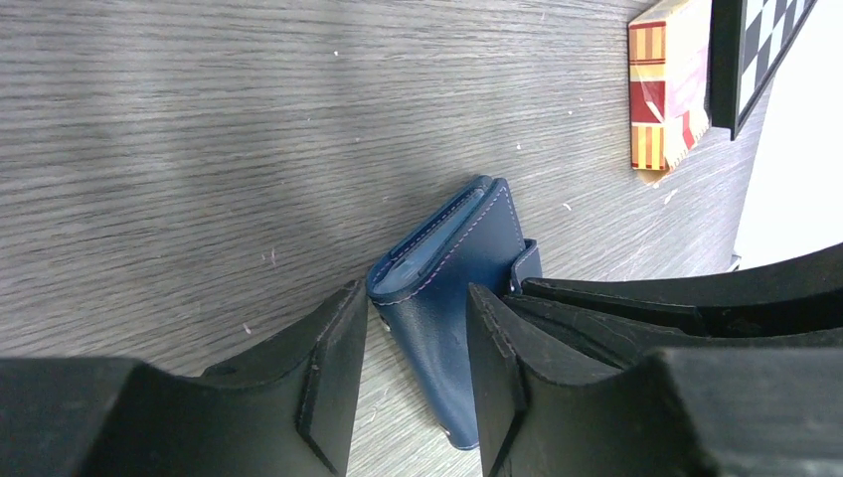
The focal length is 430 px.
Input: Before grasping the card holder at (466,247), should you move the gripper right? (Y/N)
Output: Y
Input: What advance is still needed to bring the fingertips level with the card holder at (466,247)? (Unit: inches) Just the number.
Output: 0.6
